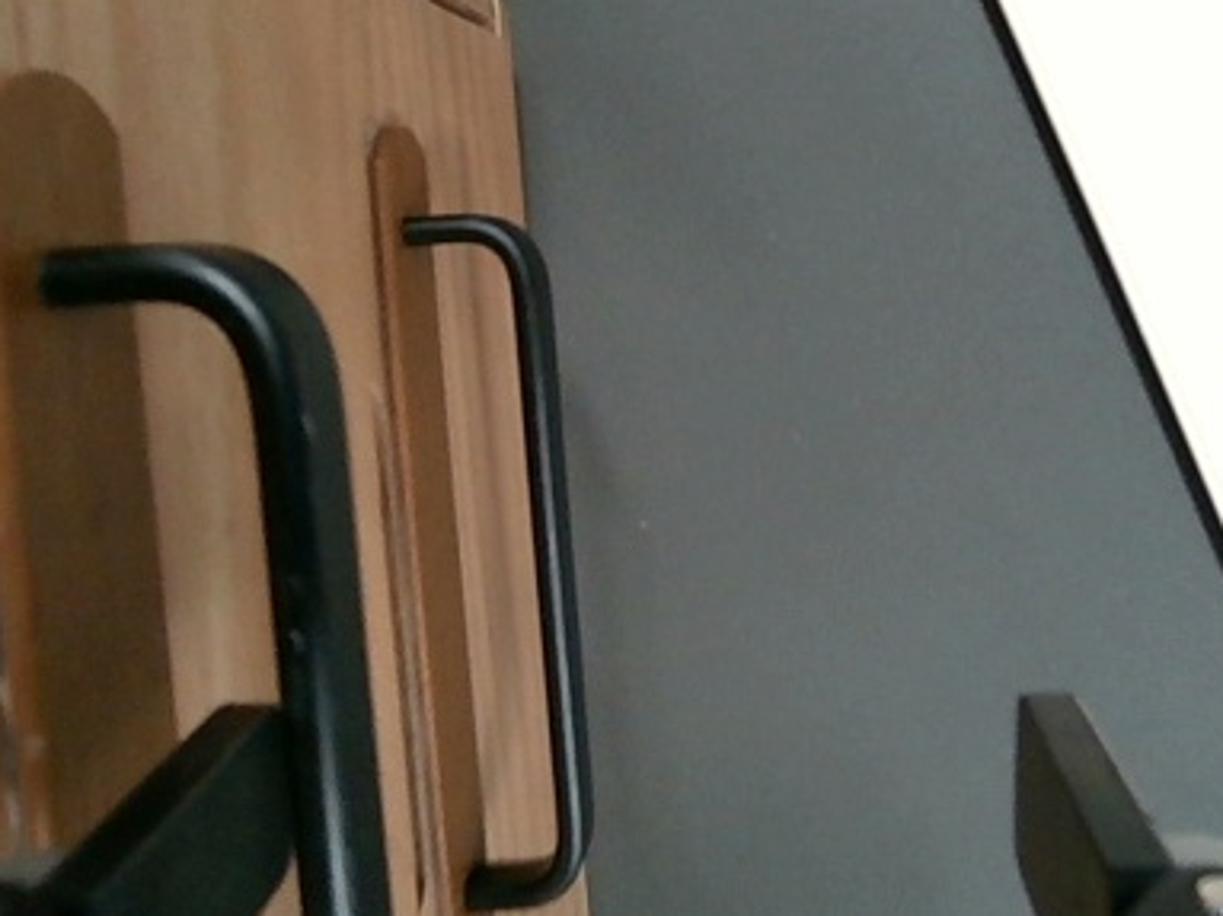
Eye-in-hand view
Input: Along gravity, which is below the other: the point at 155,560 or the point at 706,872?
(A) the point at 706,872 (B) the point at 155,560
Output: A
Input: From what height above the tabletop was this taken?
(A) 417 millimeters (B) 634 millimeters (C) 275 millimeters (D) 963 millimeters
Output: A
